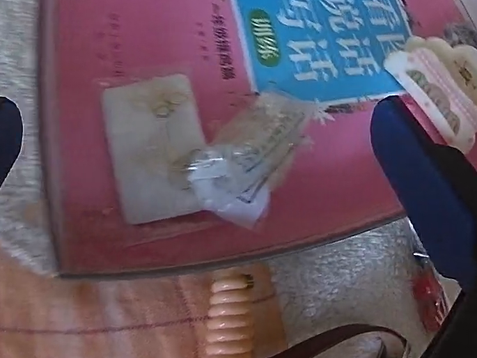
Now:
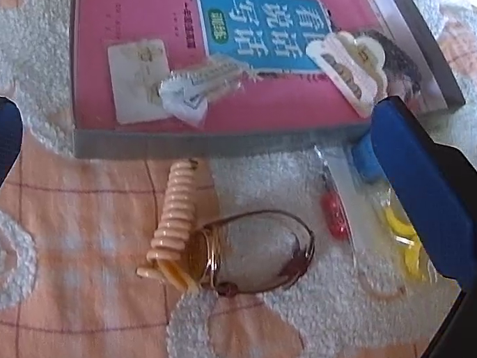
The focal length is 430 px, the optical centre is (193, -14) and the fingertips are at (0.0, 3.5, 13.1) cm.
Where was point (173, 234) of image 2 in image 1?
out of view
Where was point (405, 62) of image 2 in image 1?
out of view
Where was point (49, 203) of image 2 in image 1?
[37, 350]
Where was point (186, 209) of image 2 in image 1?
[241, 354]
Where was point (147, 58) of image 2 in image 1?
[166, 113]
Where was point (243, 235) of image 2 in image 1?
out of view
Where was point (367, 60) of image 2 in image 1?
[469, 80]
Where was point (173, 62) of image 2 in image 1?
[204, 113]
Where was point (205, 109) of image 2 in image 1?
[265, 202]
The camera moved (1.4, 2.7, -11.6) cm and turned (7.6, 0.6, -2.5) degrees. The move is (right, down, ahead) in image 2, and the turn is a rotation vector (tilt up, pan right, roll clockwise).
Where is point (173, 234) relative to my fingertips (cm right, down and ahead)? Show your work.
Same point in image 1: out of view, so can't triangulate
Depth by eye ≈ 19.8 cm
Right of the camera ≈ -1.1 cm
Down from the camera ≈ 13.0 cm
From the fingertips = (right, down, depth) - fingertips = (-1.1, 13.0, 19.8) - (0.0, 3.5, 13.1) = (-1.1, 9.5, 6.7) cm
Between the fingers? no
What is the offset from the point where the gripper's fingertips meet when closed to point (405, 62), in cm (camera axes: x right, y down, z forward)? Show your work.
Same point in image 1: out of view, so can't triangulate
Depth by eye ≈ 31.6 cm
Right of the camera ≈ 17.3 cm
Down from the camera ≈ 6.2 cm
From the fingertips = (right, down, depth) - fingertips = (17.3, 6.2, 31.6) - (0.0, 3.5, 13.1) = (17.3, 2.7, 18.5) cm
Between the fingers? no
